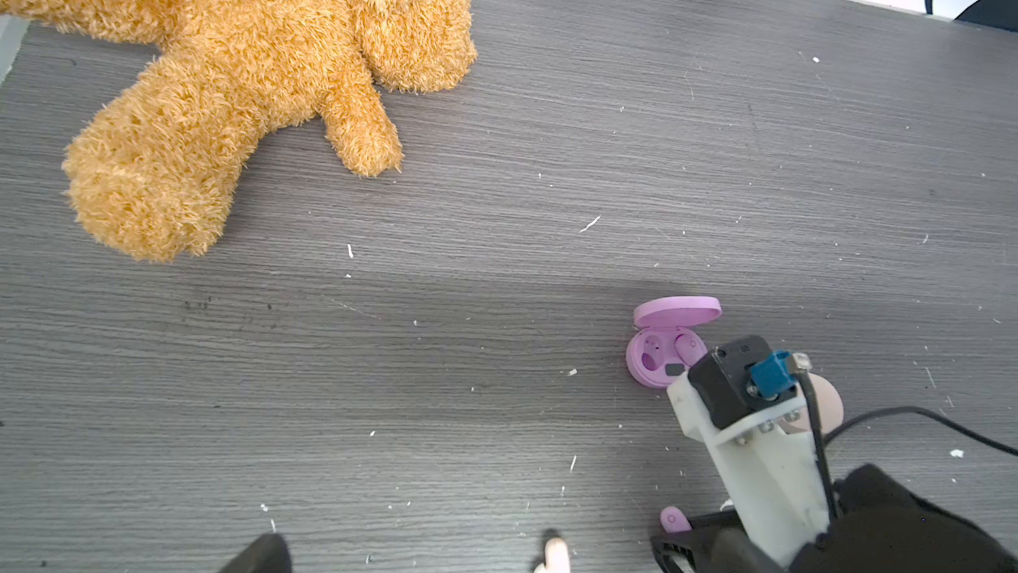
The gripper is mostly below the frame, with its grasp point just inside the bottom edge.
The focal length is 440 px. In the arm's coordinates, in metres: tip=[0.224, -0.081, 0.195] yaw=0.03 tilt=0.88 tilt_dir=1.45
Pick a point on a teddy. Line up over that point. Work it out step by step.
Teddy: pixel (281, 21)
Where the gripper would land: (438, 528)
Offset right in the picture ≈ -0.117 m
Offset up in the picture ≈ 0.276 m
Picture right, in the arm's axes = (cos(yaw), sin(yaw)) = (cos(0.03), sin(0.03)) = (1.000, 0.030)
Picture up, in the arm's axes = (-sin(yaw), cos(yaw)) = (-0.030, 1.000)
Move = offset right * picture right + offset up * picture up = -0.117 * (1.000, 0.030) + 0.276 * (-0.030, 1.000) = (-0.125, 0.272) m
Goal = tip + move = (0.224, -0.081) + (-0.125, 0.272) = (0.099, 0.191) m
Length of the move = sqrt((-0.125)^2 + 0.272^2) = 0.299 m
Already lined up (within 0.02 m)? 0.299 >= 0.02, so no
